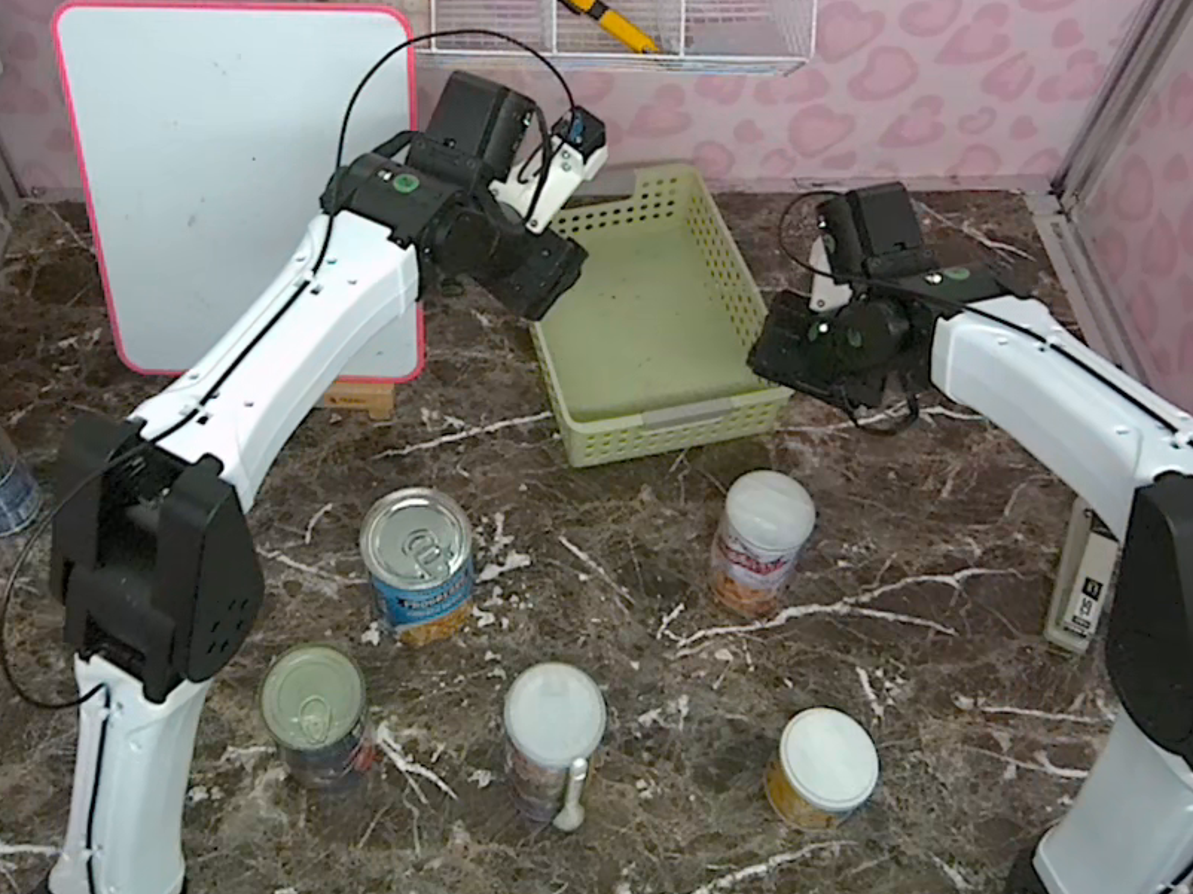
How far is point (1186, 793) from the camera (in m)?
0.531
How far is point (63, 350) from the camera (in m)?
1.108
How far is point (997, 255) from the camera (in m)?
1.175
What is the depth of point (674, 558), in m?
0.952
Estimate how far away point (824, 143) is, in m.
1.238
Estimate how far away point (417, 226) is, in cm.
63.5
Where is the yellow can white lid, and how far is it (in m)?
(554, 713), 0.738 m
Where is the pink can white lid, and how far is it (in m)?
(769, 515), 0.849 m
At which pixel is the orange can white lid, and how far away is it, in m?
(823, 771), 0.777 m
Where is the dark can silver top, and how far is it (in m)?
(314, 698), 0.772 m
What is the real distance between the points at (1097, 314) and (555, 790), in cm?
76.9
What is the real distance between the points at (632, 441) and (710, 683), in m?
0.210
